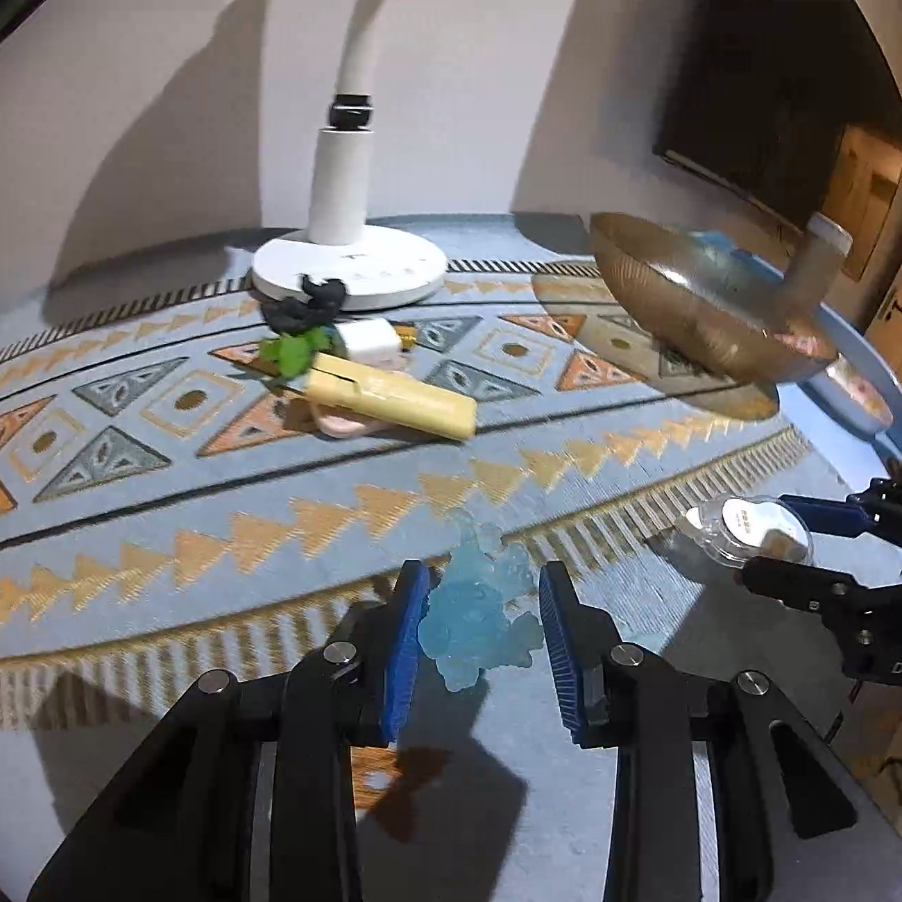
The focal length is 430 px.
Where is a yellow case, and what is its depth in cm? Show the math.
Location: (399, 399)
Opposite edges: (308, 374), (474, 418)
Size in the image = √((474 − 308)² + (418 − 374)²) = 172 px
True size ≈ 7.8 cm
Distance from the camera = focal length × true size / size in the image = 430 × 7.8 / 172 = 19.5 cm
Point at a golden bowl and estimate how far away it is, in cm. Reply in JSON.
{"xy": [707, 320], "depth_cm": 24.7}
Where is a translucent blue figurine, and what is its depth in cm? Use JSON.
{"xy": [468, 634], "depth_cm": 10.2}
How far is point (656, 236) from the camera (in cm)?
39.1
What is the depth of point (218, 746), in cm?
4.9
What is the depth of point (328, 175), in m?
0.259
